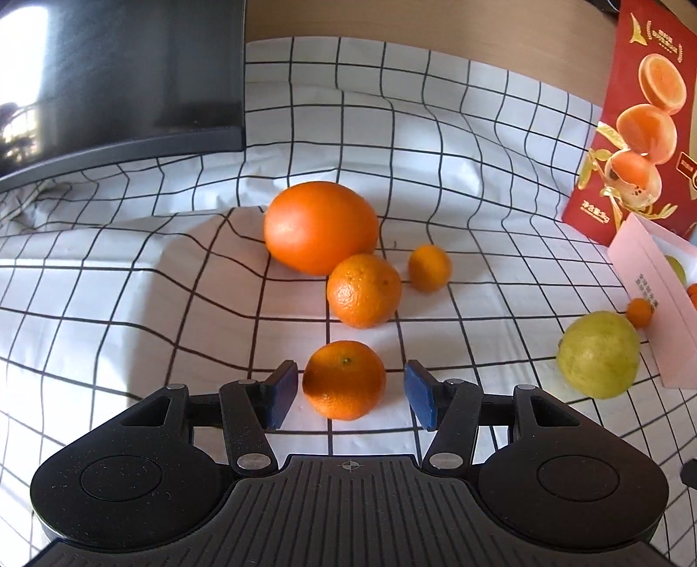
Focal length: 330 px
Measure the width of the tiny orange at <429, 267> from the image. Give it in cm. Approx. 3.3 centimeters
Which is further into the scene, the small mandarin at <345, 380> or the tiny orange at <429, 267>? The tiny orange
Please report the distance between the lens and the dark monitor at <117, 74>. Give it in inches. Approx. 5.9 inches
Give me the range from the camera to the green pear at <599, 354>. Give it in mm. Approx. 154 millimeters
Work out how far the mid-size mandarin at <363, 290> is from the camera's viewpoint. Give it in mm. Approx. 189 millimeters
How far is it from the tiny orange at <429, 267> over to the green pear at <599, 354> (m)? Approx. 0.133 meters
